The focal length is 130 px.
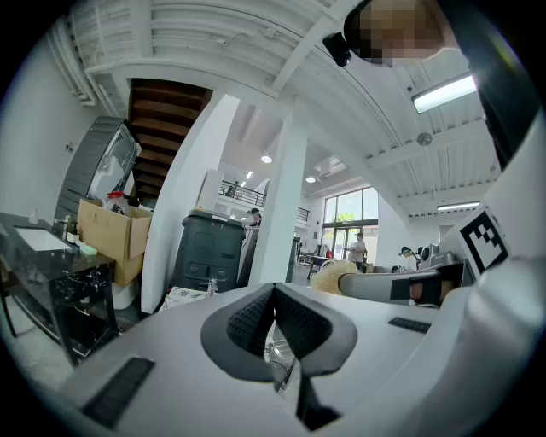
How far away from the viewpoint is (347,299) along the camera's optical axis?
0.227ft

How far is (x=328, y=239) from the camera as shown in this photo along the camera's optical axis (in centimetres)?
639.3

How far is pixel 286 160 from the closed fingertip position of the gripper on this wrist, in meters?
1.076

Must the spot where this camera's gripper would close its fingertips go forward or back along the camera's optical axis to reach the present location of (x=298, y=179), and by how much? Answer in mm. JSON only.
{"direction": "forward", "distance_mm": 945}

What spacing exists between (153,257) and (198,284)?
409 mm

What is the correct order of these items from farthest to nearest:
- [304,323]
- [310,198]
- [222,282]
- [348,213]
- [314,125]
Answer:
[310,198] > [348,213] > [314,125] > [222,282] > [304,323]

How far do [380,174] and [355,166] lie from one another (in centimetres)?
94.1

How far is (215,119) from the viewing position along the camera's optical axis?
4.047 ft

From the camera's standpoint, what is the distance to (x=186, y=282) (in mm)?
875

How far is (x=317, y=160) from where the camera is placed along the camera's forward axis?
4915 millimetres

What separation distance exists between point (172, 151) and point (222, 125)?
90.6cm

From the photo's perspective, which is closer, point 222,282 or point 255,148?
point 222,282

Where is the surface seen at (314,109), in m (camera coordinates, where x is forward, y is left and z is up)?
(1.316, -0.539, 1.413)

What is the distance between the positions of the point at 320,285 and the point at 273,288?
0.071 meters

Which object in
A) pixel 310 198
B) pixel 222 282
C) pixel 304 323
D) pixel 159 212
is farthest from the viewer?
pixel 310 198

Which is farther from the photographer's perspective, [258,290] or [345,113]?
[345,113]

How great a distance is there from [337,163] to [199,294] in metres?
6.120

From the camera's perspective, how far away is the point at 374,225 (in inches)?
188.90

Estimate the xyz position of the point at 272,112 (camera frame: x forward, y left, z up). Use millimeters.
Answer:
(1256, -4, 1260)

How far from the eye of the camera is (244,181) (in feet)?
19.875

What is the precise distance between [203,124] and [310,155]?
470.1 centimetres

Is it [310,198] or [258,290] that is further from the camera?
[310,198]

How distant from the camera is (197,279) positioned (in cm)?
91.6

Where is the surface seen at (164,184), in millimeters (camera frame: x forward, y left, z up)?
(806, 832, 269)

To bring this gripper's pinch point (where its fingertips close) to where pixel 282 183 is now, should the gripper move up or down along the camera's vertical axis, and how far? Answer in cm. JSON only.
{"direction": "up", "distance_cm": 33.3}

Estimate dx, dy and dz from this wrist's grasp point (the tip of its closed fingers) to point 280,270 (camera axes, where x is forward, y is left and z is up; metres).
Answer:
(0.802, -0.051, -0.326)

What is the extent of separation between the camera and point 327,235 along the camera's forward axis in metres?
6.483
